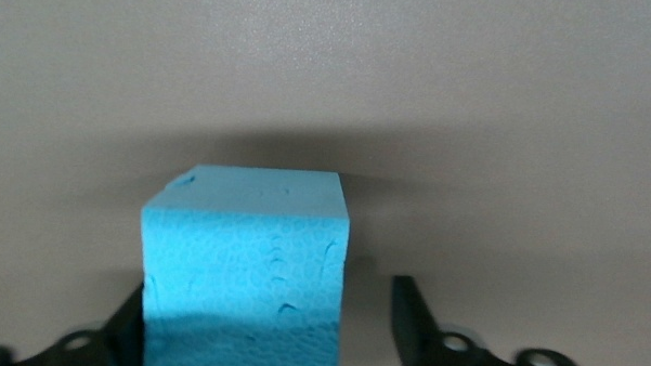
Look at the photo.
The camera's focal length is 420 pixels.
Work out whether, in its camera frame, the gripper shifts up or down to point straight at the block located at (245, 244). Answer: In the picture, up.
